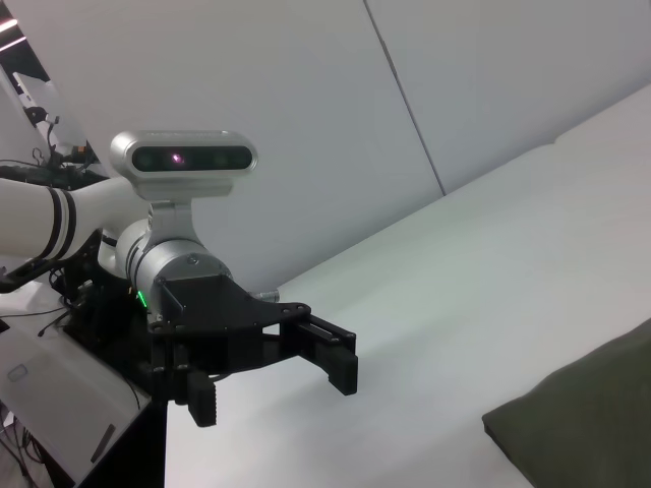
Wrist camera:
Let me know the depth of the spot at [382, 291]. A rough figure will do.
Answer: 68 cm
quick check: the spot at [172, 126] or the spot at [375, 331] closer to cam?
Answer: the spot at [375, 331]
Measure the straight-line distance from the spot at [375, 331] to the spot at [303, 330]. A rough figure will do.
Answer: 24 cm
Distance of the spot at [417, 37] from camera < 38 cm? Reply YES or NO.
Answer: NO
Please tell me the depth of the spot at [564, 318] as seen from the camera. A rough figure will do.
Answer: 48 cm
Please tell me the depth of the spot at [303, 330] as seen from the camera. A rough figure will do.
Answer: 37 cm
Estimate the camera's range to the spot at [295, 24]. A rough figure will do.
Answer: 80 cm
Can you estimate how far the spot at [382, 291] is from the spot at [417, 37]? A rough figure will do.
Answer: 37 cm
